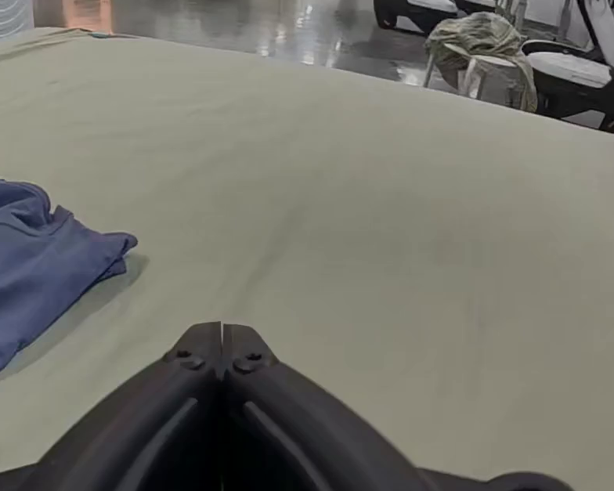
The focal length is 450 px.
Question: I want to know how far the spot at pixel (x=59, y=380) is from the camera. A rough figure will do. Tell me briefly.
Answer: 10 inches or so.

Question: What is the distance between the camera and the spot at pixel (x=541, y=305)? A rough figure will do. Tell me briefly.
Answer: It's 16 inches away.

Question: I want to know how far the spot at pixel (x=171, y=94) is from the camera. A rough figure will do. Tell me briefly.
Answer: 26 inches or so.

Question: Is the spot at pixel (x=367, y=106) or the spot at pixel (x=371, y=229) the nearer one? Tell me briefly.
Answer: Going with the spot at pixel (x=371, y=229).

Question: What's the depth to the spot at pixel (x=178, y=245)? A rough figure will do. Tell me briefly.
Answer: Depth: 15 inches.

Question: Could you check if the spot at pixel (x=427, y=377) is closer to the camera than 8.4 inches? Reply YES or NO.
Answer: NO

